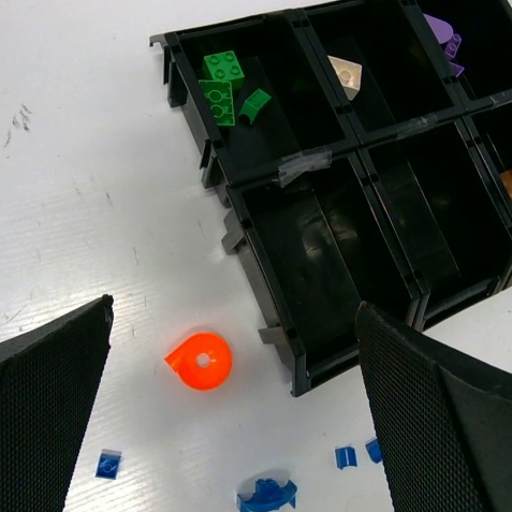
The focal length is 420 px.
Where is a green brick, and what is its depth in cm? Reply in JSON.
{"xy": [222, 67], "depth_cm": 40.9}
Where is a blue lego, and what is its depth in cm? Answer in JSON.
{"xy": [269, 496], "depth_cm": 34.6}
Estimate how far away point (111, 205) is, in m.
0.380
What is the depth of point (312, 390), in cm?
38.8
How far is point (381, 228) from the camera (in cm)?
35.0
